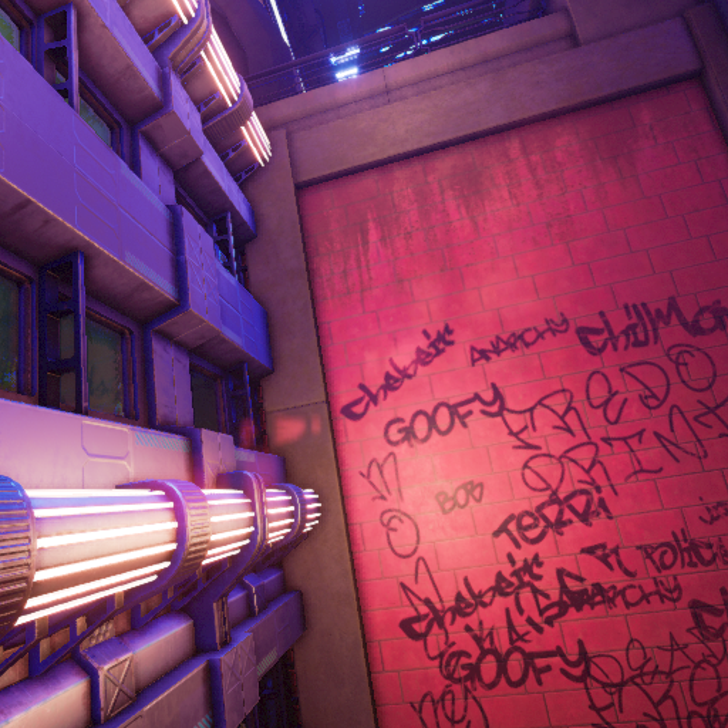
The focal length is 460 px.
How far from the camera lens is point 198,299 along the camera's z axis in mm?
5869

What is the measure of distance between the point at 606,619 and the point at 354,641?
4092 millimetres

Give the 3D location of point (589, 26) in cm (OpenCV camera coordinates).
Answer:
(472, -709, 1048)

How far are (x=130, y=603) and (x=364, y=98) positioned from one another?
1138 centimetres

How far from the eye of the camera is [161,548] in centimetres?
326

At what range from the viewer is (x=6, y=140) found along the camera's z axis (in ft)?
11.3

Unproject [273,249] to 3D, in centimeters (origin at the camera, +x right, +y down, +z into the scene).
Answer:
(-191, -236, 961)

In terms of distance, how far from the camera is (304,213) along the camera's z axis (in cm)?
1009

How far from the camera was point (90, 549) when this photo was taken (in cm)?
260

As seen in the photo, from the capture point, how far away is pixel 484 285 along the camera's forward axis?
356 inches

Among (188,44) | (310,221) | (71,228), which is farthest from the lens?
(310,221)

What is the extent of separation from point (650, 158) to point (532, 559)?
25.4 ft

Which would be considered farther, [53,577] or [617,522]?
[617,522]

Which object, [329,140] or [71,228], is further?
[329,140]

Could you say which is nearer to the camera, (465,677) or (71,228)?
(71,228)

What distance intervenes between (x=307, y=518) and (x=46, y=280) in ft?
16.3

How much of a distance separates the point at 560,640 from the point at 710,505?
3238 mm

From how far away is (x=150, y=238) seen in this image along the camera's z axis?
5263 millimetres

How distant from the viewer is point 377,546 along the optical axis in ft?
26.4

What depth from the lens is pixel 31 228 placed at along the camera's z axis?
3.78m

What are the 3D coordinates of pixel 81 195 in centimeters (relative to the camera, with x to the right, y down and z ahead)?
(-262, -155, 420)

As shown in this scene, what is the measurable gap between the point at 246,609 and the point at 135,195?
5540mm

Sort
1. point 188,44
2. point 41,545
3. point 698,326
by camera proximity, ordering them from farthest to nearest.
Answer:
point 698,326
point 188,44
point 41,545
